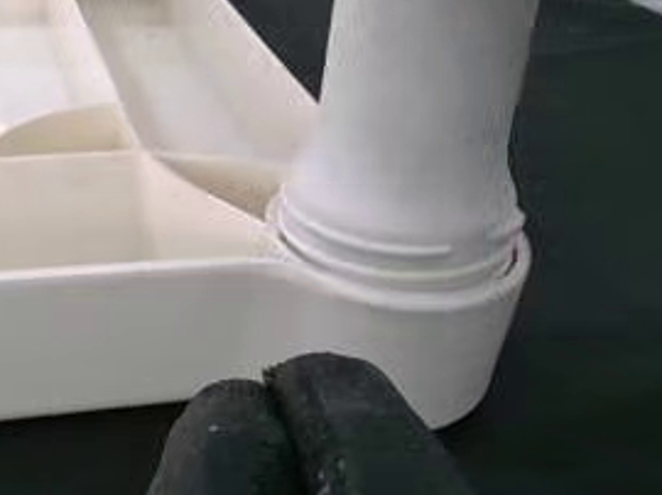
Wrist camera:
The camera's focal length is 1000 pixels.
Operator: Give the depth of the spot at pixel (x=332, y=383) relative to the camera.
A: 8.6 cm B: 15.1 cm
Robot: A
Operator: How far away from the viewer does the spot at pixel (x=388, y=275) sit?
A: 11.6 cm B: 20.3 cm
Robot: B
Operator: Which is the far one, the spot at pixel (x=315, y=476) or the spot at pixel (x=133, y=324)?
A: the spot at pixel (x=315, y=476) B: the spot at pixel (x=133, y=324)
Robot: B
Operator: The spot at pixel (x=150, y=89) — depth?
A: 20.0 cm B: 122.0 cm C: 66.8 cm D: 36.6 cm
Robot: D
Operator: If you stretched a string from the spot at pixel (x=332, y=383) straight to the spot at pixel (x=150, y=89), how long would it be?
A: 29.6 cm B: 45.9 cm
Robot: A
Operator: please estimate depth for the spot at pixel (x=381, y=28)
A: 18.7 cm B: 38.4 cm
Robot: A
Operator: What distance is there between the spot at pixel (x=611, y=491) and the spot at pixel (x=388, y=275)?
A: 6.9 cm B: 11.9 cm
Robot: A
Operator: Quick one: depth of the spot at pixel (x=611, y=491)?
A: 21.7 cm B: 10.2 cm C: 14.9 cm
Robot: A
